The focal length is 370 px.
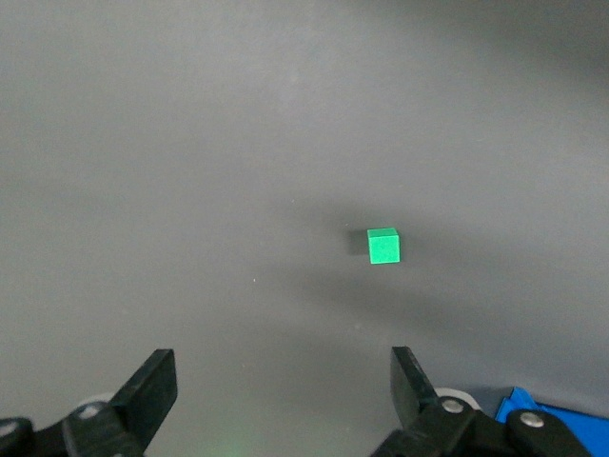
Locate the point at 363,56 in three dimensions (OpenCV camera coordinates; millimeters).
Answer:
(65, -203, 425)

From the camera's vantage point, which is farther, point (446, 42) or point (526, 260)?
point (526, 260)

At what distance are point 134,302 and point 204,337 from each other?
115 millimetres

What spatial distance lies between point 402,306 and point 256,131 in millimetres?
306

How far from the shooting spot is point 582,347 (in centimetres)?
51.1

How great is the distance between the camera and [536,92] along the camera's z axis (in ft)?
1.385

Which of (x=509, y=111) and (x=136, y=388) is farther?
(x=509, y=111)

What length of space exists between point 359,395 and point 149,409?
0.492 metres

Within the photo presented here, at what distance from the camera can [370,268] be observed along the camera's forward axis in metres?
0.501

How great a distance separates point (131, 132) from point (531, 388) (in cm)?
66.2

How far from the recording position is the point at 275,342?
1.792ft

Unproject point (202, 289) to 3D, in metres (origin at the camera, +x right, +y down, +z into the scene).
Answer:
(-0.151, 0.082, 0.529)

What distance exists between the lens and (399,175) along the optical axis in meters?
0.462

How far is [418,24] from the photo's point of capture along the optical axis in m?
0.411

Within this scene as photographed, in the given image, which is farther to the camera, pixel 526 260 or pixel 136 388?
pixel 526 260

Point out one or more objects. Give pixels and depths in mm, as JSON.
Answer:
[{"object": "blue bin", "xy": [592, 432], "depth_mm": 502}]

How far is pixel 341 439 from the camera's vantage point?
0.589 metres

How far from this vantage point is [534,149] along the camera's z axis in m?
0.440
